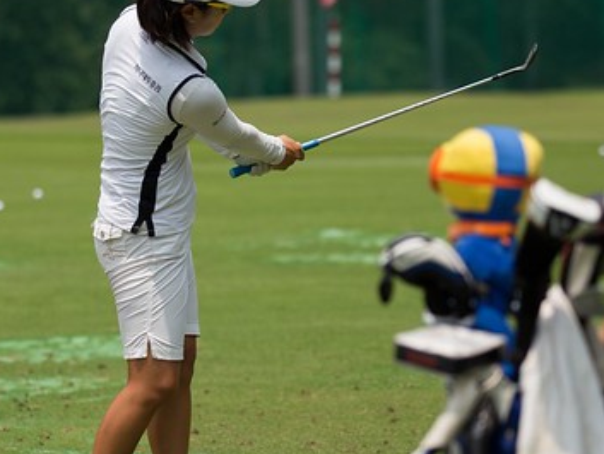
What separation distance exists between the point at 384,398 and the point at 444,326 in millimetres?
10042

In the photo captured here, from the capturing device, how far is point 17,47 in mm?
79882

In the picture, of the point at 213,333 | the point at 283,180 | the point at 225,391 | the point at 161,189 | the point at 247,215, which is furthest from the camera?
the point at 283,180

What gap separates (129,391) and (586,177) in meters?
28.8

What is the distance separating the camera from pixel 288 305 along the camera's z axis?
1011 inches

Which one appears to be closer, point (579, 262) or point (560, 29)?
point (579, 262)

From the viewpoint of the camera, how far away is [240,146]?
13.8 m

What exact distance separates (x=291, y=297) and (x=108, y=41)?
1284cm

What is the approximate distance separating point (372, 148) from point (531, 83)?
24.4 metres

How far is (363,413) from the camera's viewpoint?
60.6 ft

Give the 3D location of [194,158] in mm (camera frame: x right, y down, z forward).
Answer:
(-1305, -829, 51677)

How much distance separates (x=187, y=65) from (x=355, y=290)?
1360 cm

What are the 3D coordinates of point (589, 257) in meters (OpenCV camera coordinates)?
(0.62, 0.07, 9.21)

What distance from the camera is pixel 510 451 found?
9208 millimetres

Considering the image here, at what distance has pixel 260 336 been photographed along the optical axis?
23290 mm

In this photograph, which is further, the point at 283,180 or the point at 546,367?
the point at 283,180

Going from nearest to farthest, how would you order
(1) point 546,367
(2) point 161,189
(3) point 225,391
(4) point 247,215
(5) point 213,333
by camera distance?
(1) point 546,367, (2) point 161,189, (3) point 225,391, (5) point 213,333, (4) point 247,215

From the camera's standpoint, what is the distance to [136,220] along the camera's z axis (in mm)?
13415

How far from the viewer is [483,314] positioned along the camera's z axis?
30.7 ft

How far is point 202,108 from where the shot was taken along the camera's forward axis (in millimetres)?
13278

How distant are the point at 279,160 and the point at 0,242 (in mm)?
19496

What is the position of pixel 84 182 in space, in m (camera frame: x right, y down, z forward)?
(-2.24, -0.46, 43.94)

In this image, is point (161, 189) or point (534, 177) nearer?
point (534, 177)
